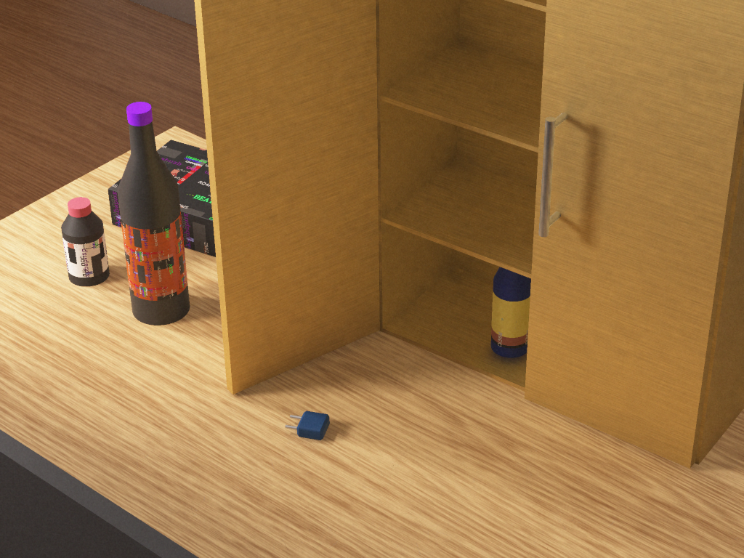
At what distance from the camera does the point at 590,370 appear?
Options: 6.0 feet | 3.6 feet | 17.2 feet | 10.2 feet
6.0 feet
At what distance from the camera does the bottle at pixel 510,313 appear?
Options: 1.7 feet | 6.4 feet | 12.5 feet | 3.2 feet
6.4 feet
At what distance from the camera does the charger at pixel 311,425 appear?
Options: 6.1 feet | 2.1 feet | 3.6 feet
6.1 feet
At what distance from the camera does the point at 97,197 appear?
Options: 7.6 feet | 4.8 feet
7.6 feet
At what distance from the camera does the point at 300,191 appear?
Options: 6.0 feet | 3.5 feet
6.0 feet
At what distance from the camera does the point at 400,158 appear?
Options: 9.5 feet | 6.3 feet | 4.2 feet | 2.8 feet
6.3 feet
